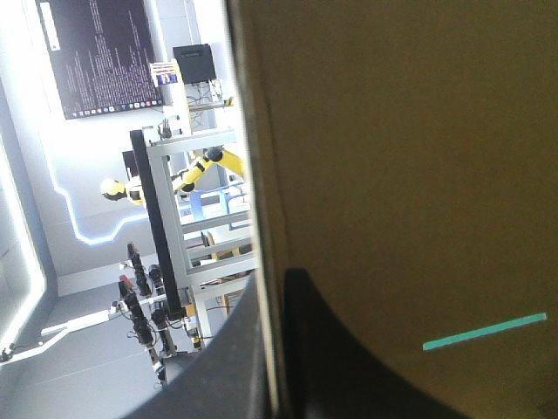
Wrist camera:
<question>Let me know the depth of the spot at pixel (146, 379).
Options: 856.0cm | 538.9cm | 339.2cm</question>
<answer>339.2cm</answer>
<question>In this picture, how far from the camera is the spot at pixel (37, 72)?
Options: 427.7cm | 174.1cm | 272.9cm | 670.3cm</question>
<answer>427.7cm</answer>
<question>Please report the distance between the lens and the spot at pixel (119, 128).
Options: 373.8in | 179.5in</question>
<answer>179.5in</answer>
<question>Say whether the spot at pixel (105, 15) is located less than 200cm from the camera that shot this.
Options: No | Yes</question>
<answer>No</answer>
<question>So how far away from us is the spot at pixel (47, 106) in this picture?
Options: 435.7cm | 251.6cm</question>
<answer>435.7cm</answer>
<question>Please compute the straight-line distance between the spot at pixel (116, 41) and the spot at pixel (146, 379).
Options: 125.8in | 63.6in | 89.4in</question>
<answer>125.8in</answer>
